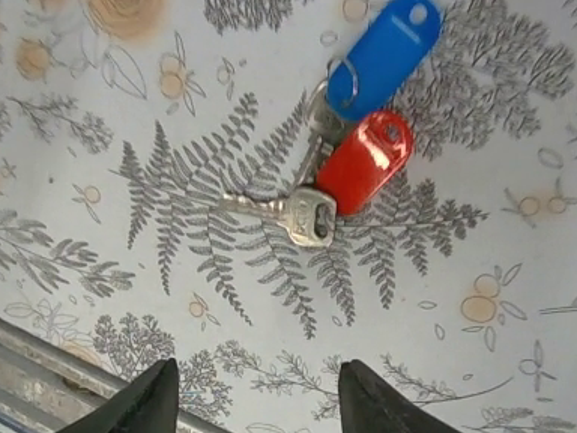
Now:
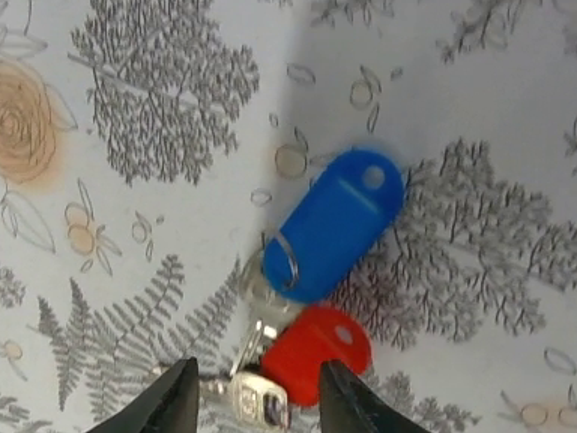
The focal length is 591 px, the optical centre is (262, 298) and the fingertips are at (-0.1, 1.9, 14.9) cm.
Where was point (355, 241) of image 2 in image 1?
[401, 68]
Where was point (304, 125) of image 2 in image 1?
out of view
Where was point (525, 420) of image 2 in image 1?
[522, 211]
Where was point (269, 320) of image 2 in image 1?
[327, 140]
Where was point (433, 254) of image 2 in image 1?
[459, 77]
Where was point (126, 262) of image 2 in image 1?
[209, 102]
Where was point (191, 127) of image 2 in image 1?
out of view
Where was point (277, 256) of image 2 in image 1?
[342, 77]
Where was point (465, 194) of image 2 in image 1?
[485, 26]
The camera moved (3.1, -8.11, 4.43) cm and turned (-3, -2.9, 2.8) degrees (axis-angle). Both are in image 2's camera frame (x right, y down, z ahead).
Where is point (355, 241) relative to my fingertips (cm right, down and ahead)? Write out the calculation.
In image 1: (401, 68)
Lens distortion: small
With the camera's turn undone = (401, 68) rotated by (3, 2.9, -2.8) degrees = (424, 21)
Shift in y = 21 - 241 = -220 px
Pixels from centre = 21 - 298 = -277 px
Depth = (focal length * move down - pixels from centre * move ahead) / shift = (591 * (-8.11) - (-277) * 4.43) / (-220) = (-4793.01 - (-1227.11)) / (-220) = -3565.9 / (-220) = 16.2 cm
Right of the camera = (x - centre x) * depth / focal length = (355 - 262) * 16.2 / 591 = 2.5 cm
Down from the camera = (y - centre y) * depth / focal length = (241 - 298) * 16.2 / 591 = -1.6 cm
Offset = (right, down, depth) - fingertips = (2.5, -1.6, 16.2) - (-0.1, 1.9, 14.9) = (2.6, -3.5, 1.3) cm
Would closing now pinch that exact spot? no
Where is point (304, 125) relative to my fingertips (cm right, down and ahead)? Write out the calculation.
In image 1: out of view, so can't triangulate
Estimated depth ~ 15.5 cm
Right of the camera = (x - centre x) * depth / focal length = (304 - 262) * 15.5 / 591 = 1.1 cm
Down from the camera = (y - centre y) * depth / focal length = (125 - 298) * 15.5 / 591 = -4.5 cm
Offset = (right, down, depth) - fingertips = (1.1, -4.5, 15.5) - (-0.1, 1.9, 14.9) = (1.2, -6.4, 0.6) cm
Would closing now pinch that exact spot? no
